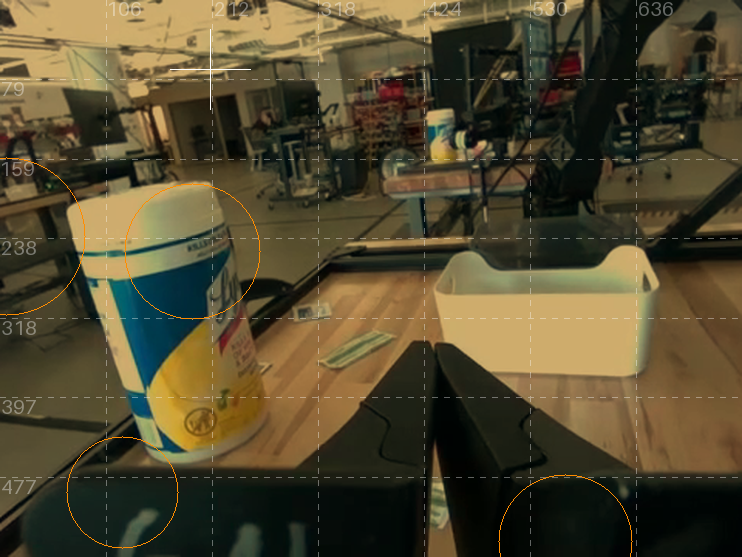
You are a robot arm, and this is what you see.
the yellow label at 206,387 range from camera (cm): 38.0
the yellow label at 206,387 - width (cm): 8.4
